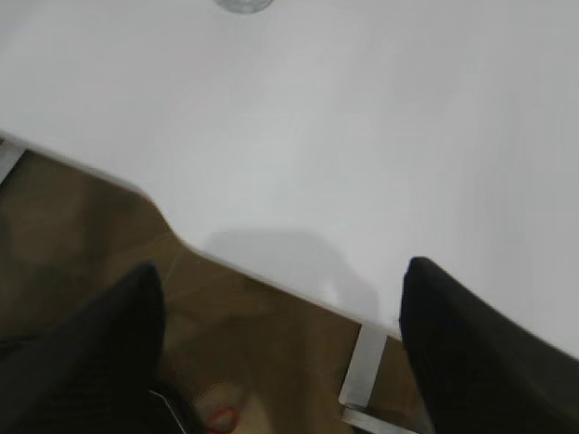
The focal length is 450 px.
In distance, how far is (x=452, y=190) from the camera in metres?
0.287

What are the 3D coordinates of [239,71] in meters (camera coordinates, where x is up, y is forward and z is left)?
(0.100, 0.312, 0.034)

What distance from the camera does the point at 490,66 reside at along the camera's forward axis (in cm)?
32.0

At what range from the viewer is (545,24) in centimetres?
33.5

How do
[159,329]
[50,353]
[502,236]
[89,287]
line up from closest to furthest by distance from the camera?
[50,353] < [159,329] < [502,236] < [89,287]

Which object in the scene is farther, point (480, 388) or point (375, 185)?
point (375, 185)

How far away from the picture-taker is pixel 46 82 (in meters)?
0.304

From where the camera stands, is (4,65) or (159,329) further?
(4,65)

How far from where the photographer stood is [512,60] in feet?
1.058

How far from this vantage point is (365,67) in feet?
1.038

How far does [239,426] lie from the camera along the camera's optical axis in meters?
0.861

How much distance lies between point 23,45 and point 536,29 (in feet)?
1.205

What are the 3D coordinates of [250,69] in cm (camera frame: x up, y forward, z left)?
(10.3, 31.2, 2.7)

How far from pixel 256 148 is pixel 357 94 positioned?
0.081 meters

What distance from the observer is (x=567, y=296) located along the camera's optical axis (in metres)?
0.265

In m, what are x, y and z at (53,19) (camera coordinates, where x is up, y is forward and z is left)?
(0.140, 0.322, 0.168)

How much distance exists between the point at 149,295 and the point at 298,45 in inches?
10.17

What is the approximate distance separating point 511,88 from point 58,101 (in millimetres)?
306

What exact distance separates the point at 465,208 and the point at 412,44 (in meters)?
0.128

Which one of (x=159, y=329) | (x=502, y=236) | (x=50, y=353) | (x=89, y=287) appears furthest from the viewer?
(x=89, y=287)

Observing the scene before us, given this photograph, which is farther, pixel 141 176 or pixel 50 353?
pixel 141 176

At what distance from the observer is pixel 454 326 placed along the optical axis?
0.092m

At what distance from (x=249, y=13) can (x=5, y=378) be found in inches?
12.26
